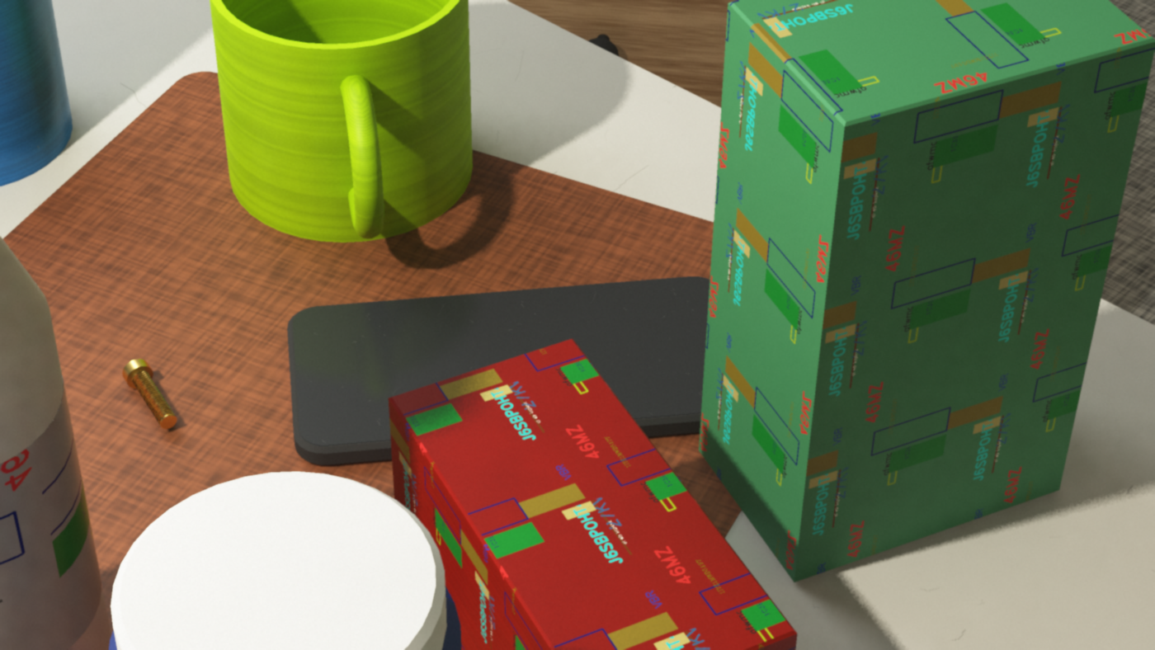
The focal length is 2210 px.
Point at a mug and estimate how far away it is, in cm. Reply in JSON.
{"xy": [345, 112], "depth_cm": 73.7}
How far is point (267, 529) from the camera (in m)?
0.483
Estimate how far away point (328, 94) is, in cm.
75.2
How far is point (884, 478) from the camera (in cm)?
65.8
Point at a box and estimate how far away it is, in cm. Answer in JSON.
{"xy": [908, 258], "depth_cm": 60.1}
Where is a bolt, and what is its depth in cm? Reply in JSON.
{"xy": [148, 391], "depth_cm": 72.3}
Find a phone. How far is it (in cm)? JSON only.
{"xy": [484, 330], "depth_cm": 74.6}
